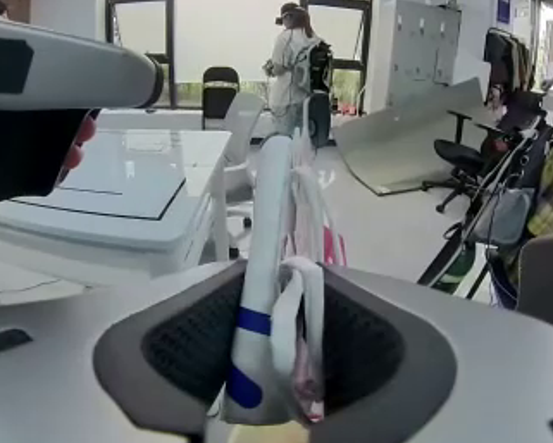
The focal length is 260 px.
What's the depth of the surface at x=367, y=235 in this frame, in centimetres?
172 centimetres
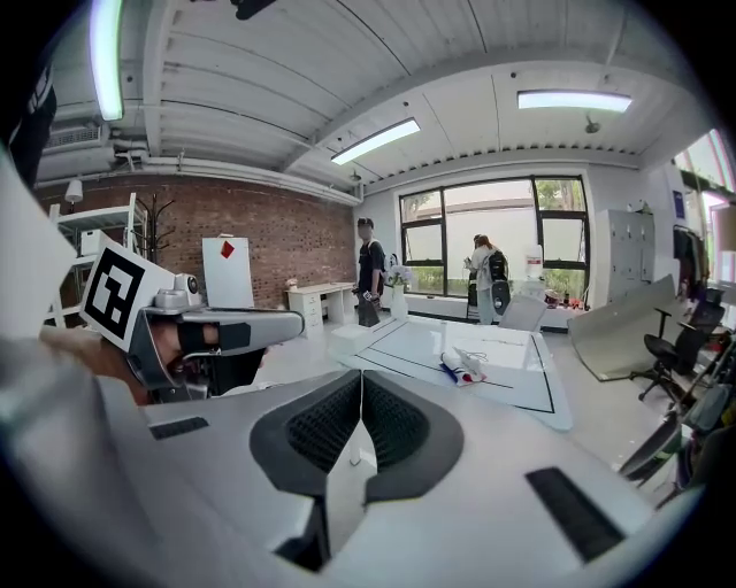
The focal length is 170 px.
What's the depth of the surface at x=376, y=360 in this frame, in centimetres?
59 centimetres
